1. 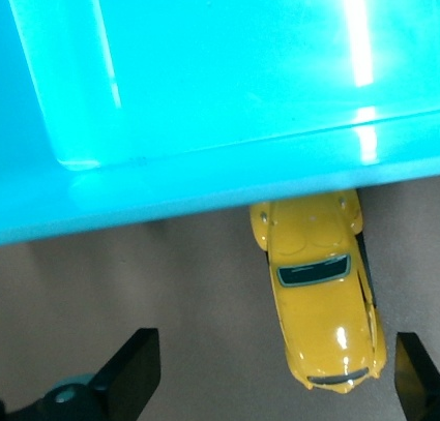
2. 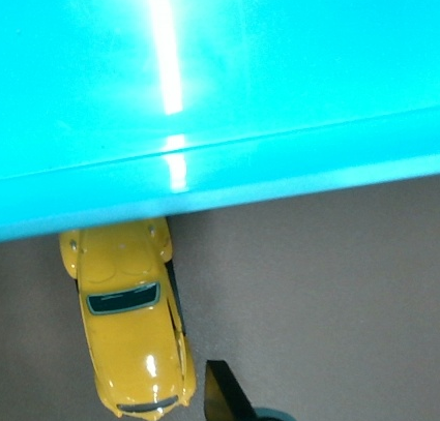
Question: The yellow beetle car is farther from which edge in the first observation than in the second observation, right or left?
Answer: Left.

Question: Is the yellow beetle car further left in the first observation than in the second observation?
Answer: No.

